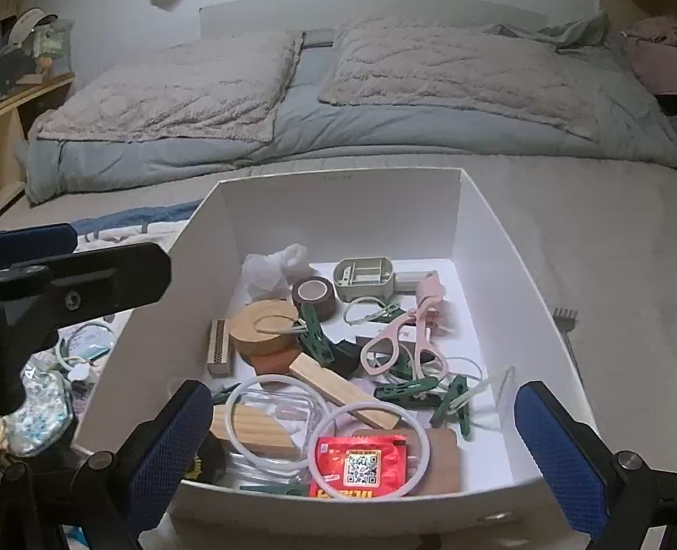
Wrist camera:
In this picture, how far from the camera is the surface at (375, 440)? 22.2 cm
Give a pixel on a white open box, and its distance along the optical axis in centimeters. (508, 253), 24.1 cm
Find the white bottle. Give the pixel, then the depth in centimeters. Not visible
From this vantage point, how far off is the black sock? Black sock not visible
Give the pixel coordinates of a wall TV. Not in frame
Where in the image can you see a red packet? (359, 468)
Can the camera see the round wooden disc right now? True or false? True
